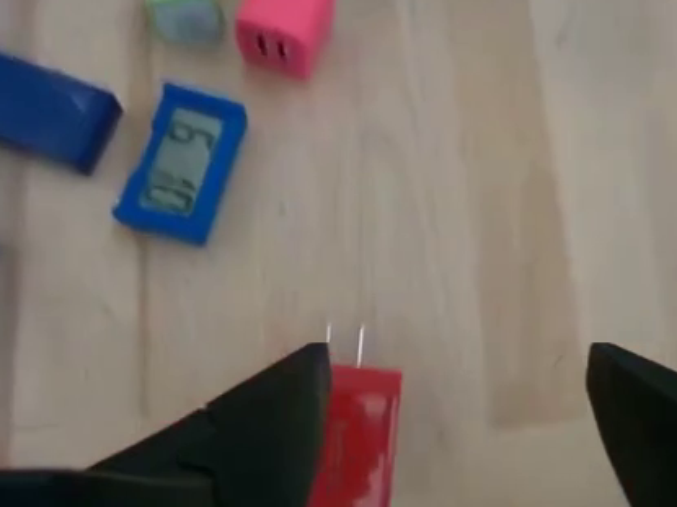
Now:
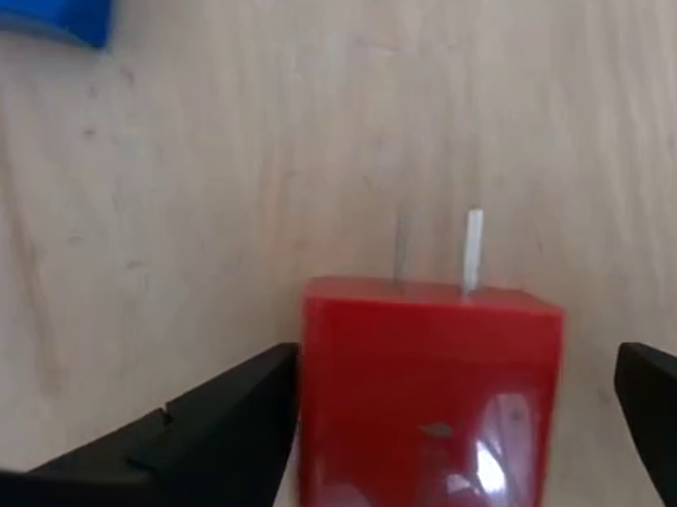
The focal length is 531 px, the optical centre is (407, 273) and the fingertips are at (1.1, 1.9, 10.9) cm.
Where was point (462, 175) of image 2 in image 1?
[363, 309]
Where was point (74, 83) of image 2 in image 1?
[185, 260]
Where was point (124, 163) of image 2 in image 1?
[203, 298]
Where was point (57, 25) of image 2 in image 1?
[191, 236]
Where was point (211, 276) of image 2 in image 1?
[236, 355]
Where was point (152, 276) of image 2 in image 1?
[207, 354]
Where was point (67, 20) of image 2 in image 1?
[195, 234]
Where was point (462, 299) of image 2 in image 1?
[356, 365]
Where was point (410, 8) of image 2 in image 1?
[346, 236]
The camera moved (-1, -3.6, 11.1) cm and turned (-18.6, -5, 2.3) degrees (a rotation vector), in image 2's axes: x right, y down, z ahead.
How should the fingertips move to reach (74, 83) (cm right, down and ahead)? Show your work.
In image 1: (185, 260)
Lens distortion: small
Without the rotation = (185, 260) rotated by (18.6, 5, -2.3) degrees = (223, 92)
Disparity in x = 223 - 74 = 149 px
Pixels from centre = 223 - 407 = -184 px
Depth = (focal length · move right - pixels from centre · move ahead) / disparity = (531 · (-1) - (-184) · 11.1) / 149 = (-531 - (-2042.4)) / 149 = 1511.4 / 149 = 10.1 cm
Right of the camera = (x - centre x) · depth / focal length = (74 - 407) · 10.1 / 531 = -6.3 cm
Down from the camera = (y - centre y) · depth / focal length = (83 - 273) · 10.1 / 531 = -3.6 cm
From the fingertips = (right, down, depth) - fingertips = (-6.3, -3.6, 10.1) - (1.1, 1.9, 10.9) = (-7.4, -5.5, -0.8) cm
Would closing now pinch that exact spot? no
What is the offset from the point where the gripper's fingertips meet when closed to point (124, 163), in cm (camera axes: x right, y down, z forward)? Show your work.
In image 1: (203, 298)
Lens distortion: small
Without the rotation = (203, 298) rotated by (18.6, 5, -2.3) degrees = (246, 131)
Disparity in x = 246 - 124 = 122 px
Pixels from centre = 246 - 407 = -161 px
Depth = (focal length · move right - pixels from centre · move ahead) / disparity = (531 · (-1) - (-161) · 11.1) / 122 = (-531 - (-1787.1)) / 122 = 1256.1 / 122 = 10.3 cm
Right of the camera = (x - centre x) · depth / focal length = (124 - 407) · 10.3 / 531 = -5.5 cm
Down from the camera = (y - centre y) · depth / focal length = (163 - 273) · 10.3 / 531 = -2.1 cm
From the fingertips = (right, down, depth) - fingertips = (-5.5, -2.1, 10.3) - (1.1, 1.9, 10.9) = (-6.6, -4.0, -0.6) cm
Would closing now pinch that exact spot? no
